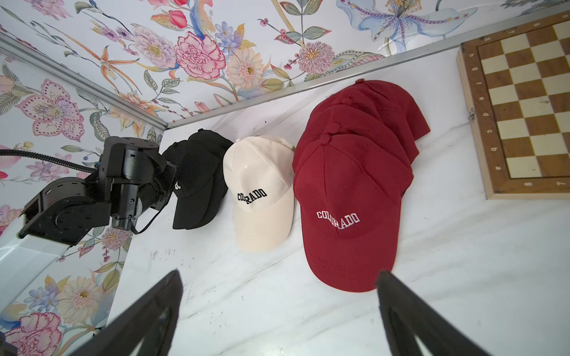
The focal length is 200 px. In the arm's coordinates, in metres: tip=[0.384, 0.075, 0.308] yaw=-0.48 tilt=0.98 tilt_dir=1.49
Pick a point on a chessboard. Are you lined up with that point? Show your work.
Chessboard: at (513, 63)
Where the gripper would land if it went straight down: (364, 270)
Error right in the image ~ 0.242 m
Error up in the image ~ 0.258 m
Image right, in the arm's axes = (cos(yaw), sin(yaw)) = (cos(-0.48), sin(-0.48)) = (0.887, -0.462)
Image up, in the arm's axes = (-sin(yaw), cos(yaw)) = (0.462, 0.887)
Move = error right * image right + error up * image up = 0.242 * (0.887, -0.462) + 0.258 * (0.462, 0.887) = (0.334, 0.117) m
Goal = tip + move = (0.384, 0.075) + (0.334, 0.117) = (0.718, 0.192) m
Distance to move = sqrt(0.334**2 + 0.117**2) = 0.354 m
Lined up (within 0.02 m)? 0.354 >= 0.02, so no
